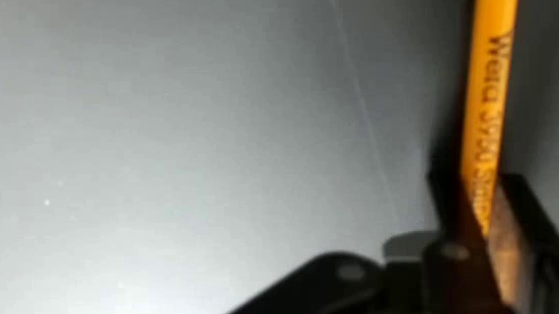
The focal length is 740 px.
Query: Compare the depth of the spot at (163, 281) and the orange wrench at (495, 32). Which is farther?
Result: The spot at (163, 281)
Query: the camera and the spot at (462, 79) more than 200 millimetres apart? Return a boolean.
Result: False
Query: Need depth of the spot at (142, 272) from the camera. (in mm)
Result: 182 millimetres
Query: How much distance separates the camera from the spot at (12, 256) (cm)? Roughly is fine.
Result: 18 centimetres
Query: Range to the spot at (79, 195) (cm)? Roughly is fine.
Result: 17 centimetres
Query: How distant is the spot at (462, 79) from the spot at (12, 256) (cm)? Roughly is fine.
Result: 11 centimetres
